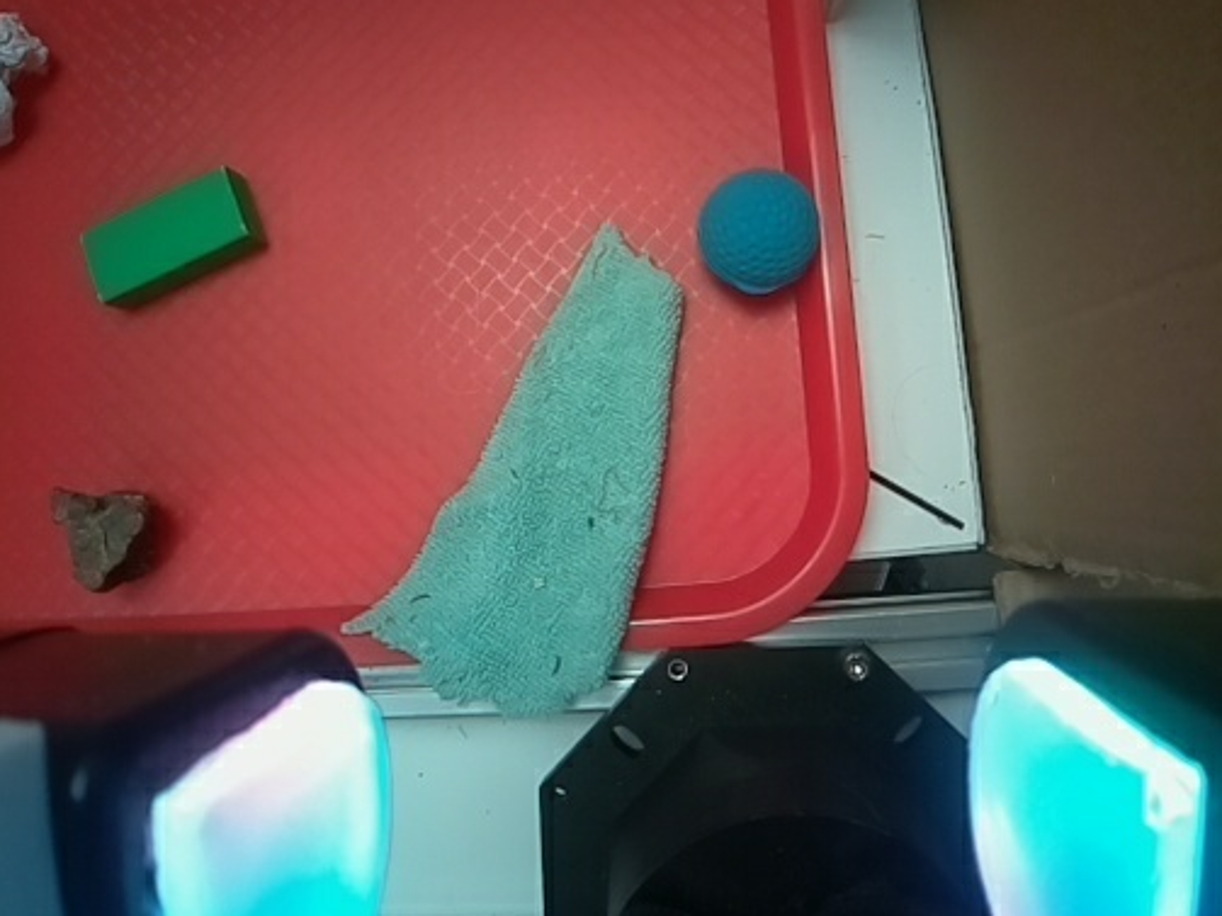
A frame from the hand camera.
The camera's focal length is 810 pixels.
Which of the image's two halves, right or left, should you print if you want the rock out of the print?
right
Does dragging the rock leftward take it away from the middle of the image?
yes
